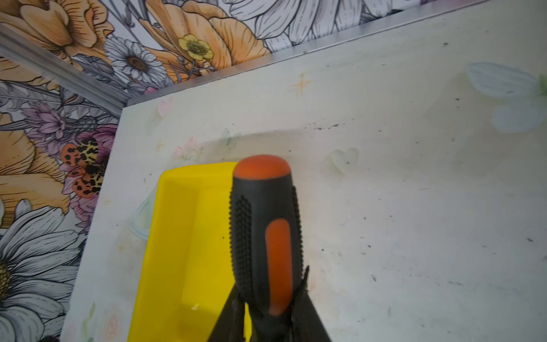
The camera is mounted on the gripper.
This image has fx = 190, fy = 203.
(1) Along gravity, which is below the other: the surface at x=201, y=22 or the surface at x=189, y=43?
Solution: The one that's lower is the surface at x=189, y=43.
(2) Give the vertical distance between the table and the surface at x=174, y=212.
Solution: Relative to the table, the height of the surface at x=174, y=212 is 0.052 metres.
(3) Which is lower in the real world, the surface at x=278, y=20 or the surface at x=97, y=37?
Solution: The one that's lower is the surface at x=278, y=20.
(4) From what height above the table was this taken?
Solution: The lens's height over the table is 0.255 metres.
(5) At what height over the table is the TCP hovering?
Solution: The fingertips are 0.161 metres off the table.
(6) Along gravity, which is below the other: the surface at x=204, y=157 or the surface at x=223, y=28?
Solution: Of the surface at x=204, y=157 and the surface at x=223, y=28, the surface at x=204, y=157 is lower.
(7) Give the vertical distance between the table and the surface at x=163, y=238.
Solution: Relative to the table, the height of the surface at x=163, y=238 is 0.062 metres.
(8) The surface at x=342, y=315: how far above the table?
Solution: The surface at x=342, y=315 is 0.000 metres above the table.
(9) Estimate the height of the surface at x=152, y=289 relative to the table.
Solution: The surface at x=152, y=289 is 0.062 metres above the table.
